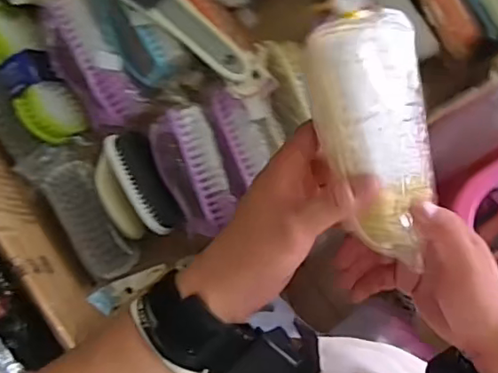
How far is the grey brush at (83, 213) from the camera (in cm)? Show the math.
Edges: (58, 166), (120, 277)
Real span across the view ≈ 13.5 cm
Apparent span = √((120 - 58)² + (277 - 166)²) = 127 px
Focal length ≈ 560 px
Depth = focal length · real span / apparent span = 560 · 13.5 / 127 = 59.5 cm
